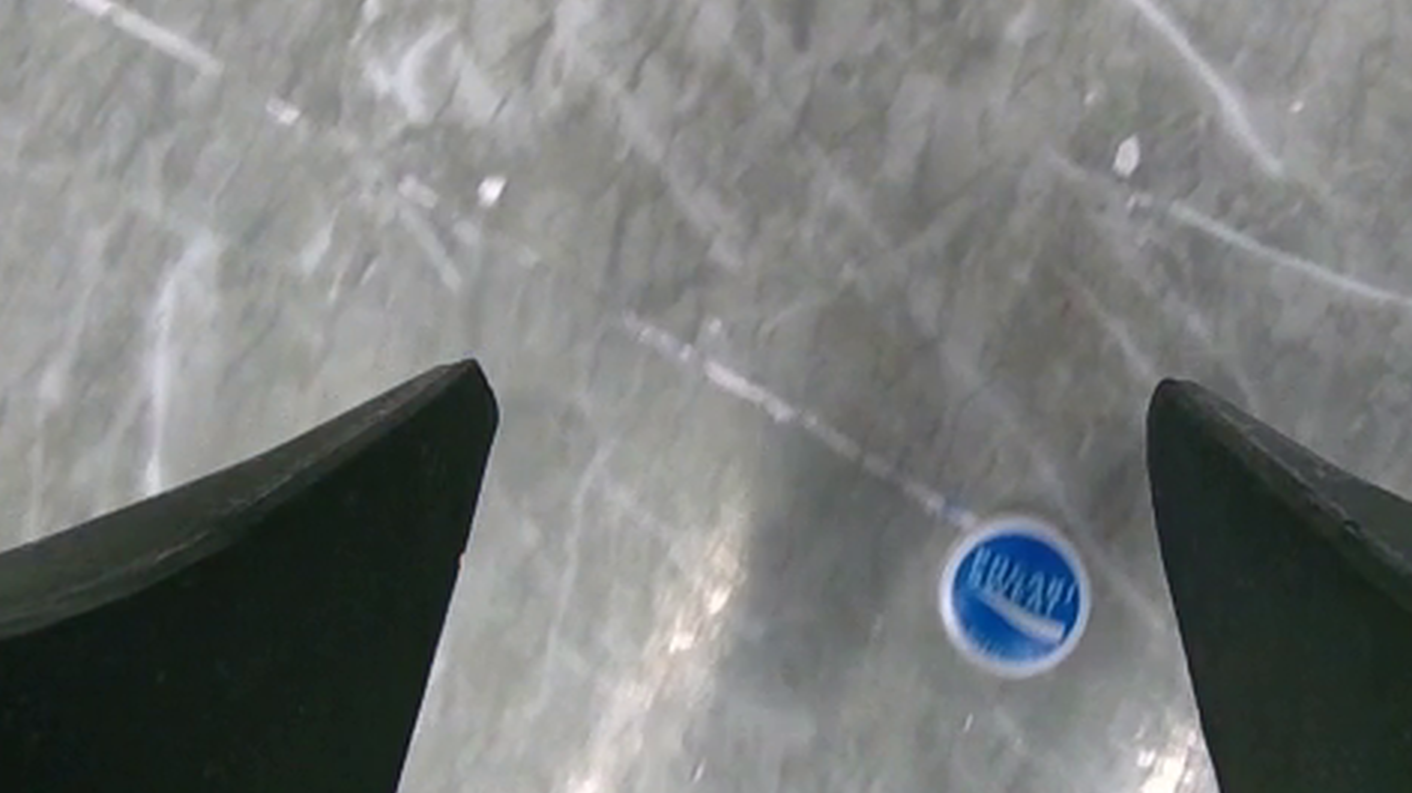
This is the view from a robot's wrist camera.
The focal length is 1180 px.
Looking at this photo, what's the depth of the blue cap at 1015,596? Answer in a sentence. Seen from the camera, the blue cap at 1015,596 lies at a depth of 22.4 cm.
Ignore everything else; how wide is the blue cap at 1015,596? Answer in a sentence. From the image, the width of the blue cap at 1015,596 is estimated at 2.9 cm.
